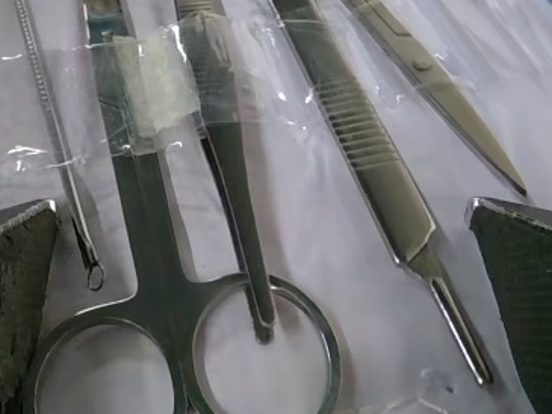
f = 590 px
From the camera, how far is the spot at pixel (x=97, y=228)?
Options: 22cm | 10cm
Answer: 10cm
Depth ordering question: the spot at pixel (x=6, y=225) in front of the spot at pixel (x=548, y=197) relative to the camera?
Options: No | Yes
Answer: Yes
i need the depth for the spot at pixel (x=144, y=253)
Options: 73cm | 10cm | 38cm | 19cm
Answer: 10cm
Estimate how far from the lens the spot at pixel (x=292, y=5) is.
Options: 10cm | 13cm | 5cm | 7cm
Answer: 13cm
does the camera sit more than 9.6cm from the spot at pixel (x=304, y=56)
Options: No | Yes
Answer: Yes
